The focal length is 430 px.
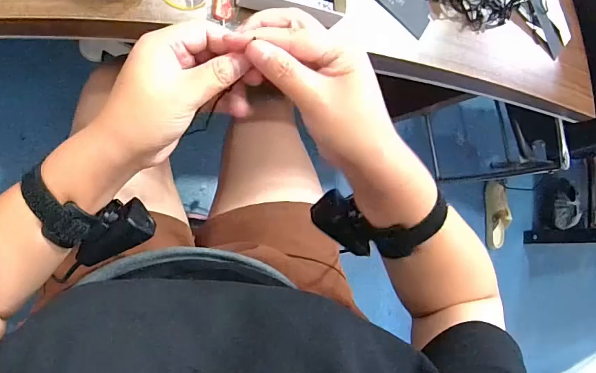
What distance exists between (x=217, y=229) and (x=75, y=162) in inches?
11.78

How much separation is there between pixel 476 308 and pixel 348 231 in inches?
5.66

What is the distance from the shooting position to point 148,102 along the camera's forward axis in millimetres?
246

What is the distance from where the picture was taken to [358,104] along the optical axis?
0.264 m

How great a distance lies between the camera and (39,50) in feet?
2.994

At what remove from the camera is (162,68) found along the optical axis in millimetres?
248

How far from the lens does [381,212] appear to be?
31.7cm

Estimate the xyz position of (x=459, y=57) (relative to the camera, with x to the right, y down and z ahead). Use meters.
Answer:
(0.199, -0.142, 0.461)

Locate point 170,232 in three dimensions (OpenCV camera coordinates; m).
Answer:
(-0.155, 0.057, 0.503)

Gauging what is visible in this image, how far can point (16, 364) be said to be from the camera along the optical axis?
175 mm

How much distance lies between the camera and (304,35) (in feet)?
0.865

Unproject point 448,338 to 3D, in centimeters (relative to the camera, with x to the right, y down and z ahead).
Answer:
(14.1, 12.9, 34.4)

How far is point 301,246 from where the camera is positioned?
542 millimetres

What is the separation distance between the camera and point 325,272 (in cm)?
54.2
